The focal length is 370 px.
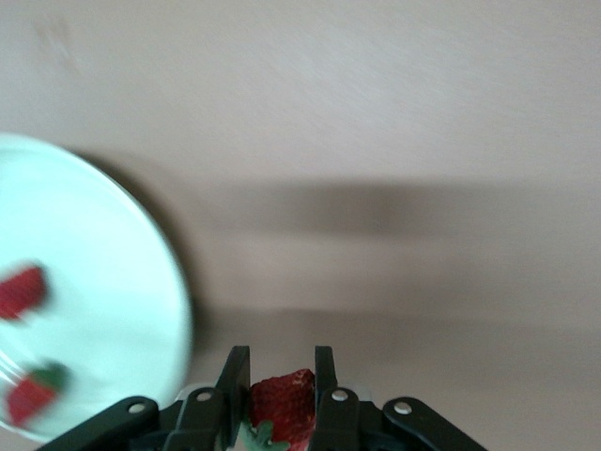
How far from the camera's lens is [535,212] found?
186mm

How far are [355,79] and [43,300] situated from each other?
0.24m

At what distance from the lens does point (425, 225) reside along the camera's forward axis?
19.6 centimetres

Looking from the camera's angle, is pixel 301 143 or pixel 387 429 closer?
pixel 387 429

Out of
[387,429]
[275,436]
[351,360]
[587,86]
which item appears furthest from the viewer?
[351,360]

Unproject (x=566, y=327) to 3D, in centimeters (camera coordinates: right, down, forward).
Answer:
(14.3, 5.3, 19.6)

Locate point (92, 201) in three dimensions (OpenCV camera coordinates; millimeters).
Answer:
(-129, -17, 220)

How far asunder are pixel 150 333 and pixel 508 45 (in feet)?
0.84

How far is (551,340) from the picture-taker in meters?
0.20

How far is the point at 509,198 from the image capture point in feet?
0.61

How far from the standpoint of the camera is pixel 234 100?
19.9cm

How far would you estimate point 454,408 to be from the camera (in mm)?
218

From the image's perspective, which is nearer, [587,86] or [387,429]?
[387,429]

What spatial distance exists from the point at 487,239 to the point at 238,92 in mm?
155

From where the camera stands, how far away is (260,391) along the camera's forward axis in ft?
0.47

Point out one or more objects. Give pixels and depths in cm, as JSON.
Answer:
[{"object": "plate", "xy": [103, 272], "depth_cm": 23.2}, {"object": "strawberry", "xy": [282, 406], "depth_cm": 13.8}]

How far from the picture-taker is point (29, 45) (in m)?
0.21

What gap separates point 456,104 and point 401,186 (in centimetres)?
4.8
